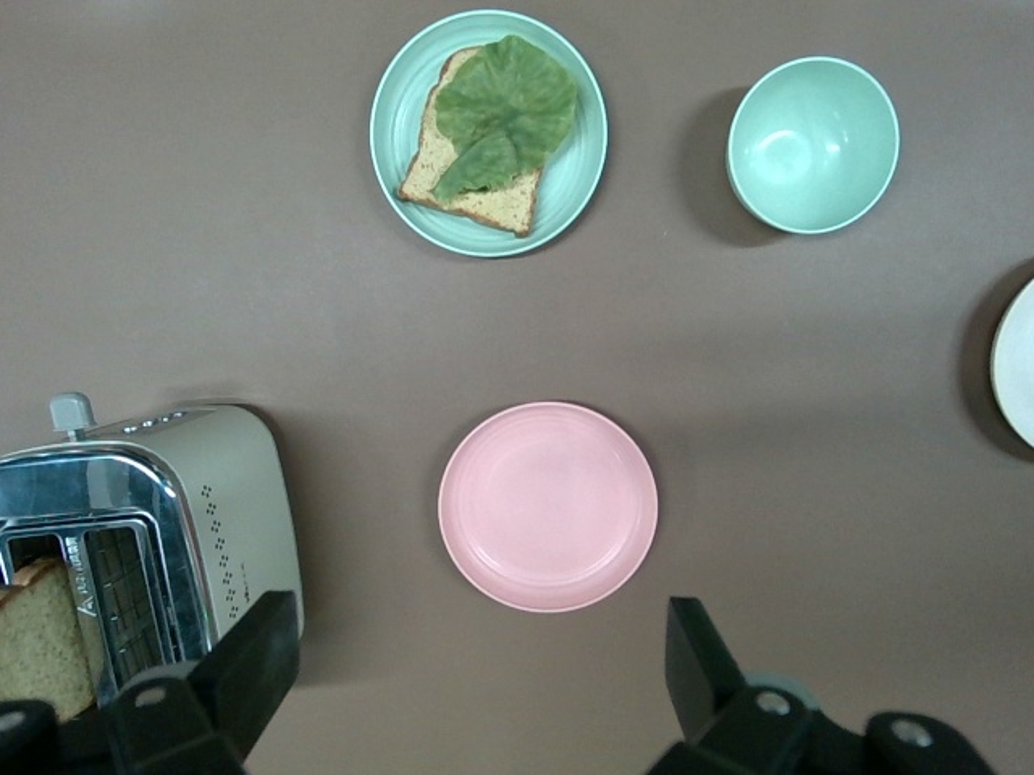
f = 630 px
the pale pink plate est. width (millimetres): 202
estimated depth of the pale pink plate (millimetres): 586
